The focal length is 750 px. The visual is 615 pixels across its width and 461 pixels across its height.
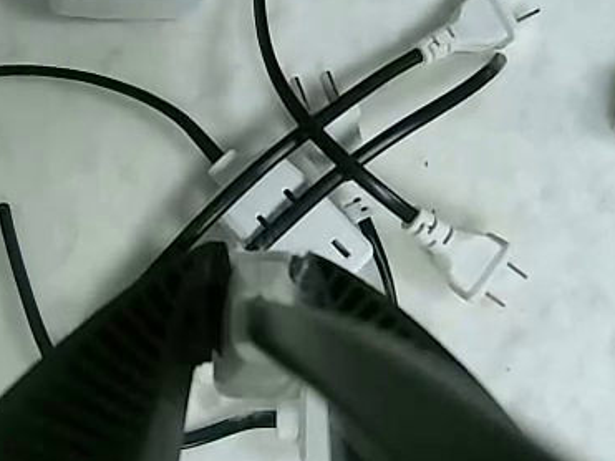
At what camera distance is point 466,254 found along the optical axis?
0.26 metres

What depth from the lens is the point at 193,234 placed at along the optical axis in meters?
0.23

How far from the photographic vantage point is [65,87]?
9.42 inches

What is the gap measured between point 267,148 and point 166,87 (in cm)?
3.9

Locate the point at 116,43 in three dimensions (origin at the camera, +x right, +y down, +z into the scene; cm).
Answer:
(-6.4, -6.2, 24.5)

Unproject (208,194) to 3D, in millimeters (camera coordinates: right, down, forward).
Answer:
(-33, -12, 244)

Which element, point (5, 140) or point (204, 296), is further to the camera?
point (5, 140)

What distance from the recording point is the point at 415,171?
0.26m

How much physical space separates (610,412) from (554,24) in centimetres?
14.1

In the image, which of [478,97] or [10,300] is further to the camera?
[478,97]

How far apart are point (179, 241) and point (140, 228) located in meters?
0.01

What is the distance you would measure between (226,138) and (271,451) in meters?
0.10

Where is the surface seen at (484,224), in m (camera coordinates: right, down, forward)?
(0.062, -0.002, 0.263)

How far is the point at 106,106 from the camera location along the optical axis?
0.792 ft

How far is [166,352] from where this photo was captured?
0.10 meters

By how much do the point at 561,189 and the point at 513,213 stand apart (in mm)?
21

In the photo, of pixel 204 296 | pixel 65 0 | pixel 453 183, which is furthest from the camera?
pixel 453 183

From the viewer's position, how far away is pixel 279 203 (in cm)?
23.7

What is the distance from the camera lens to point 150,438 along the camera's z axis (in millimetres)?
91

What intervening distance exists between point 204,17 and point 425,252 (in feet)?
0.36

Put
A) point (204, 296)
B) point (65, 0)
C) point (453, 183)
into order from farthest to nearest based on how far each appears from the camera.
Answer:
point (453, 183)
point (65, 0)
point (204, 296)

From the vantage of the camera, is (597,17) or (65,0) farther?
(597,17)

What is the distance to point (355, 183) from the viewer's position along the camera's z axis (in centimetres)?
24.2
